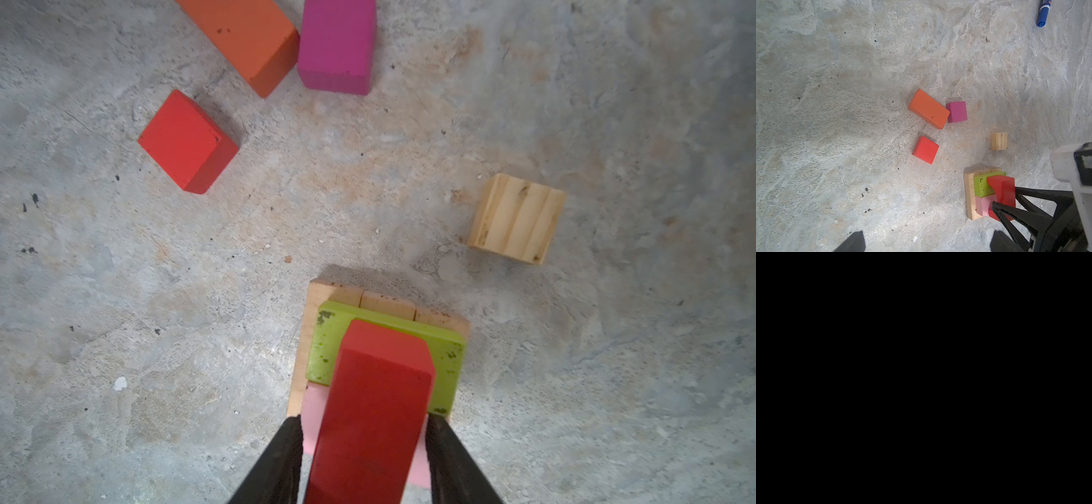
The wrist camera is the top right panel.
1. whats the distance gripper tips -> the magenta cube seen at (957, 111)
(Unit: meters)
0.202 meters
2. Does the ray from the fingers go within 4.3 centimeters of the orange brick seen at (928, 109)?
Yes
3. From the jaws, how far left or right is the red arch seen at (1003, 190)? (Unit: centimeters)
11.5 centimeters to the right
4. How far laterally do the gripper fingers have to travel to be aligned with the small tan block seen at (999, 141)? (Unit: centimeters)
13.6 centimeters to the right
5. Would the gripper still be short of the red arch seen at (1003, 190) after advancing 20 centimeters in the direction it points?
No
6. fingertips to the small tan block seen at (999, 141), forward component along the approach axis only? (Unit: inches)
8.2 inches
